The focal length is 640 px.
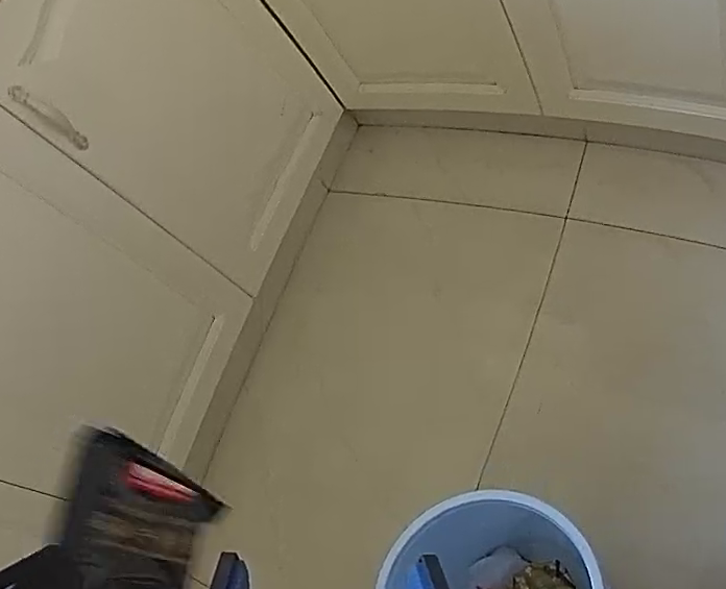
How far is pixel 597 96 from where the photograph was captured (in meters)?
0.95

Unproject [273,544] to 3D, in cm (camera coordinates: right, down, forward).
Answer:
(-14.6, 40.9, 99.7)

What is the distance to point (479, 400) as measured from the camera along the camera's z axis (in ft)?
3.16

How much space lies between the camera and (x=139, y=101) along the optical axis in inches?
33.58

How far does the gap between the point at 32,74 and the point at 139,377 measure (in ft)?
1.57

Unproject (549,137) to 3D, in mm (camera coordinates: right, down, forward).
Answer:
(339, -297, 1130)

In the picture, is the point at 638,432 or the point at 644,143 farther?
the point at 644,143

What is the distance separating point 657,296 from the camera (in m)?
0.91

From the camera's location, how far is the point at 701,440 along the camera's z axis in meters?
0.79

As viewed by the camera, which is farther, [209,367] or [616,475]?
[209,367]

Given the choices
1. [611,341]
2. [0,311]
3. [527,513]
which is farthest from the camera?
[611,341]

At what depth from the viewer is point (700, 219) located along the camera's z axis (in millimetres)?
936

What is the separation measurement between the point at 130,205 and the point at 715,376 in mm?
865

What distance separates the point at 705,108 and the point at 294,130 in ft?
2.30

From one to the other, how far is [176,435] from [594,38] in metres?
0.90

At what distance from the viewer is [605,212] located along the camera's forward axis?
3.334ft

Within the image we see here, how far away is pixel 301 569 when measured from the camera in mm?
953

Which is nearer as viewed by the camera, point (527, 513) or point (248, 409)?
point (527, 513)

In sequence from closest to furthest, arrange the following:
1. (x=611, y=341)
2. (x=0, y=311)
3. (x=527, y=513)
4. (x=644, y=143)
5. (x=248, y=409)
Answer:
(x=527, y=513) < (x=0, y=311) < (x=611, y=341) < (x=644, y=143) < (x=248, y=409)

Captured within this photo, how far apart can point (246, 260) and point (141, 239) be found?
0.767 feet

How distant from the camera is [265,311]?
1173 mm

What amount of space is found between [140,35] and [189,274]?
38.2 centimetres

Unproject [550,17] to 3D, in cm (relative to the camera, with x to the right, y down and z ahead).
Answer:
(26.8, -40.8, 84.3)
